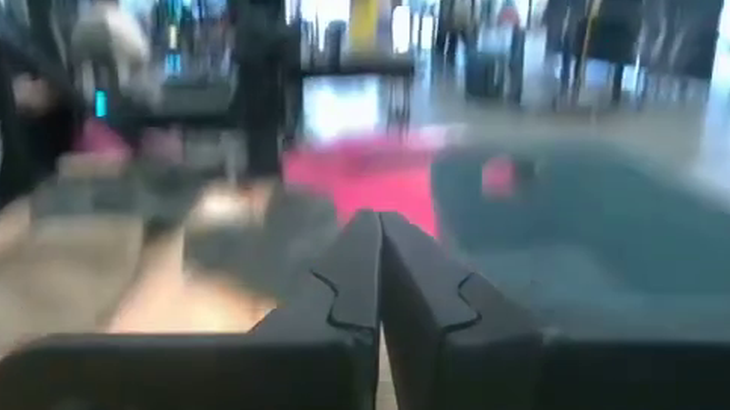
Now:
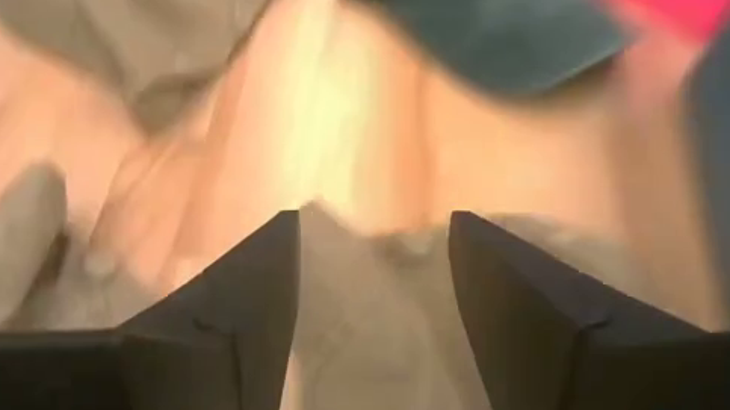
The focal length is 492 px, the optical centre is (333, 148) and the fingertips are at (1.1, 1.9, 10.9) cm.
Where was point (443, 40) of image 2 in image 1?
[266, 282]
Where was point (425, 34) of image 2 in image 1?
[253, 283]
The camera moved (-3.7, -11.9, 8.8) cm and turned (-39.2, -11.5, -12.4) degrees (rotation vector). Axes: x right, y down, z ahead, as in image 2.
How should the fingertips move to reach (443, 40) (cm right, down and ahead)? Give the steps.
Match in image 1: (266, 282)
Lens distortion: small
Corrected for the turn = (266, 282) rotated by (39.2, 11.5, 12.4) degrees = (378, -76)
Shift in y = -76 - 40 = -116 px
Pixels from centre = -76 - 148 = -224 px
Depth = (focal length * move down - pixels from centre * move ahead) / shift = (492 * (-11.9) - (-224) * 8.8) / (-116) = (-5854.8 - (-1971.2)) / (-116) = -3883.6 / (-116) = 33.5 cm
Right of the camera = (x - centre x) * depth / focal length = (443 - 333) * 33.5 / 492 = 7.5 cm
Down from the camera = (y - centre y) * depth / focal length = (40 - 148) * 33.5 / 492 = -7.4 cm
Offset = (right, down, depth) - fingertips = (7.5, -7.4, 33.5) - (1.1, 1.9, 10.9) = (6.4, -9.3, 22.6) cm
Between the fingers? no
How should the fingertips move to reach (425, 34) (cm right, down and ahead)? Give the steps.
Match in image 1: (253, 283)
Lens distortion: small
Corrected for the turn = (253, 283) rotated by (39.2, 11.5, 12.4) degrees = (365, -78)
Shift in y = -78 - 34 = -112 px
Pixels from centre = -78 - 148 = -226 px
Depth = (focal length * move down - pixels from centre * move ahead) / shift = (492 * (-11.9) - (-226) * 8.8) / (-112) = (-5854.8 - (-1988.8)) / (-112) = -3866 / (-112) = 34.5 cm
Right of the camera = (x - centre x) * depth / focal length = (425 - 333) * 34.5 / 492 = 6.5 cm
Down from the camera = (y - centre y) * depth / focal length = (34 - 148) * 34.5 / 492 = -8.0 cm
Offset = (right, down, depth) - fingertips = (6.5, -8.0, 34.5) - (1.1, 1.9, 10.9) = (5.4, -9.9, 23.6) cm
Between the fingers? no
